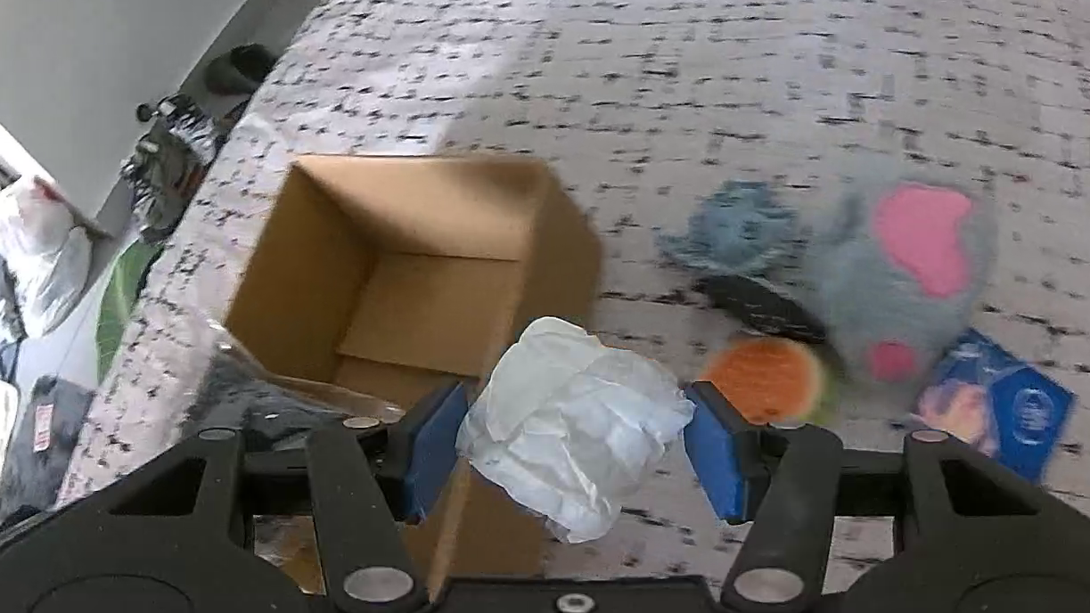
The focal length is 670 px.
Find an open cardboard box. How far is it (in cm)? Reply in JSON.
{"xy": [414, 261], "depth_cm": 38.6}
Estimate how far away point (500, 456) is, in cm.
12.0
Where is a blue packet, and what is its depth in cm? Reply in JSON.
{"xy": [1003, 412], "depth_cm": 23.7}
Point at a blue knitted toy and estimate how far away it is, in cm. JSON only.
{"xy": [735, 230], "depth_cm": 32.0}
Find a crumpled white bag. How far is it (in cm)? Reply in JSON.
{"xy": [575, 430], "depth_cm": 12.1}
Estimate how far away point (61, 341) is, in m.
1.083
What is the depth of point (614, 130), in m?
0.408
